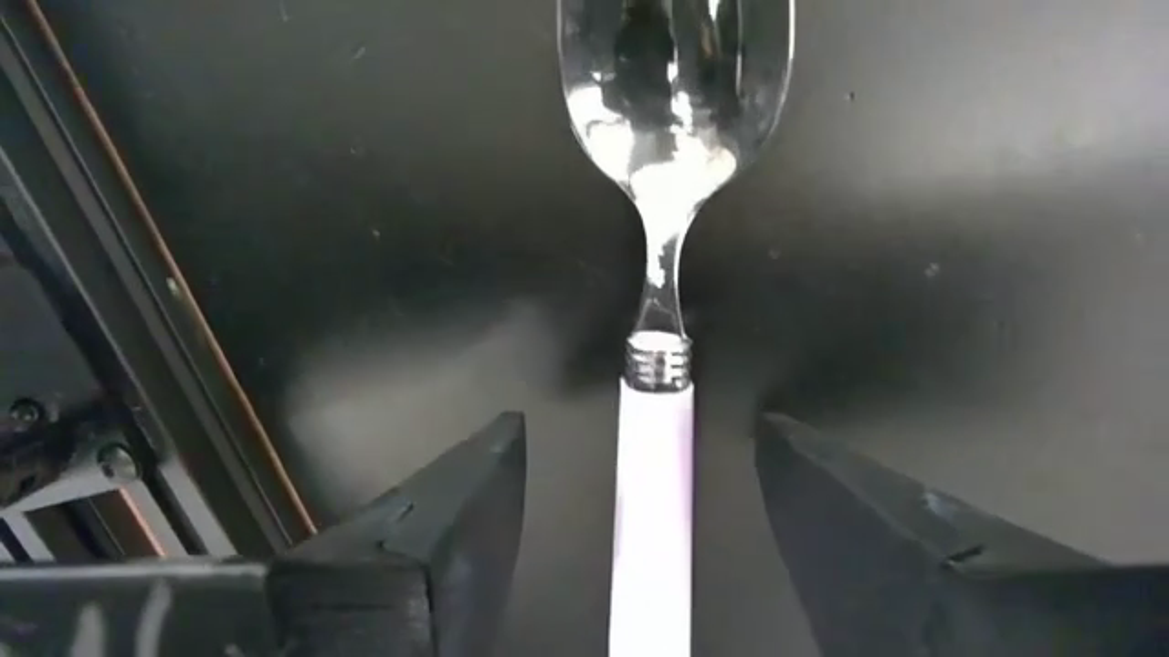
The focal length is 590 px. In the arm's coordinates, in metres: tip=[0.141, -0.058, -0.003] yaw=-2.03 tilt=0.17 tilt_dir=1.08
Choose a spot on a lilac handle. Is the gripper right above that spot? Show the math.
Lilac handle: at (654, 435)
Spot straight below the gripper: (644, 436)
Gap right in the picture: about 0.002 m
Gap up in the picture: about 0.005 m
Picture right, in the arm's axes = (cos(yaw), sin(yaw)) = (cos(-2.03), sin(-2.03)) = (-0.443, -0.896)
Picture up, in the arm's axes = (-sin(yaw), cos(yaw)) = (0.896, -0.443)
Move = gap right * picture right + gap up * picture up = 0.002 * (-0.443, -0.896) + 0.005 * (0.896, -0.443) = (0.004, -0.004) m
Goal = tip + move = (0.141, -0.058) + (0.004, -0.004) = (0.145, -0.062) m
Distance to move = sqrt(0.004^2 + (-0.004)^2) = 0.006 m
Lined up (within 0.02 m)? 0.006 < 0.02, so yes
